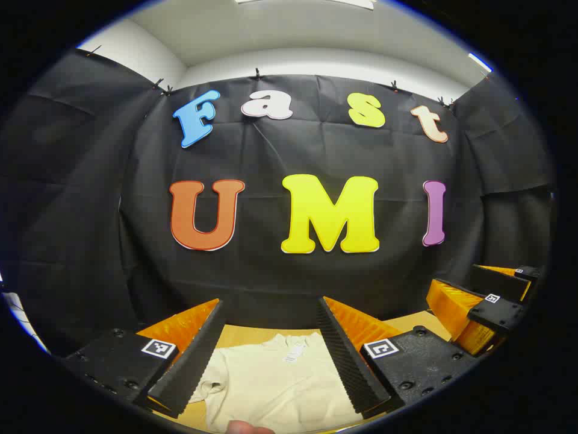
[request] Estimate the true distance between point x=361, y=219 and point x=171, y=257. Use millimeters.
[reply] 575 mm
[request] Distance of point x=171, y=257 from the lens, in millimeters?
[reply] 494 mm
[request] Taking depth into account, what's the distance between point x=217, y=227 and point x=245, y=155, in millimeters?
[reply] 239 mm
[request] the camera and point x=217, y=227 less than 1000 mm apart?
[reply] yes
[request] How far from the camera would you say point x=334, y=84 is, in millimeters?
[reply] 516 mm
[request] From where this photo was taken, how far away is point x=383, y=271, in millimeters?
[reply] 524 mm
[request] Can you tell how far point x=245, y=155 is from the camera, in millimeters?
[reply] 499 mm
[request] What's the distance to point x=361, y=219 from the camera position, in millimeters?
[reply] 520 mm
